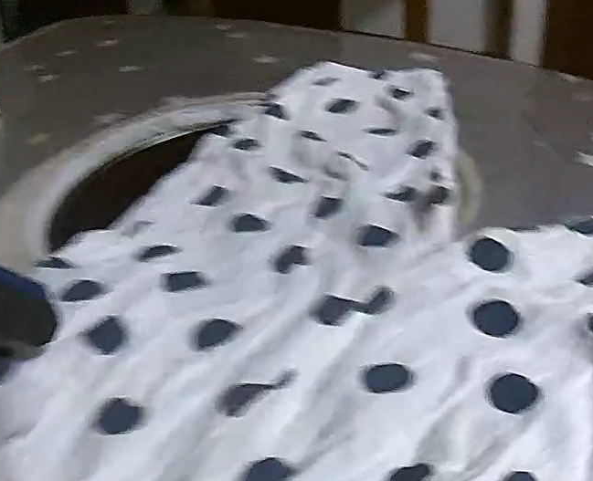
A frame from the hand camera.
The range offset of point (x=342, y=216) beyond point (x=357, y=396) is 4.9 inches.
In this image, the depth of point (x=218, y=61) is roughly 26.0 inches.
A straight line from point (x=163, y=70) to point (x=216, y=144) would be 8.8 inches long.
Along the camera's viewing axis, point (x=400, y=150) is 18.2 inches out.
